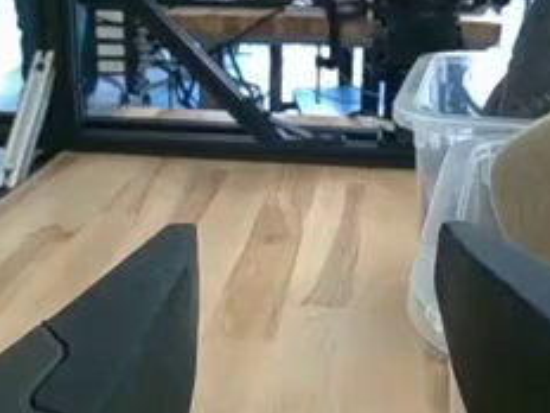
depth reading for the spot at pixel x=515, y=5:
59.3 cm
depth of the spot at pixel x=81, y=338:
7.2 cm
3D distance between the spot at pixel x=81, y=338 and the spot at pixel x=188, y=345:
2.3 cm
